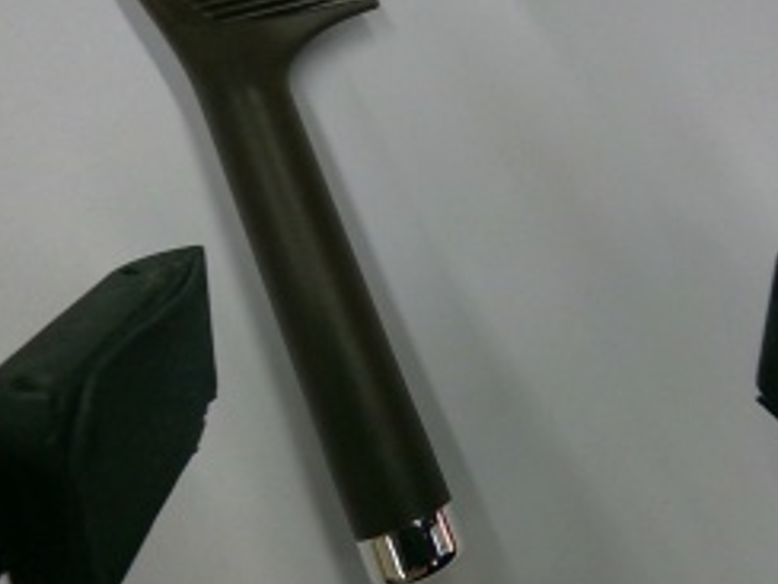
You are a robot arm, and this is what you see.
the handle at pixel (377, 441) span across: 18 mm
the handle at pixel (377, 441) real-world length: 106 mm
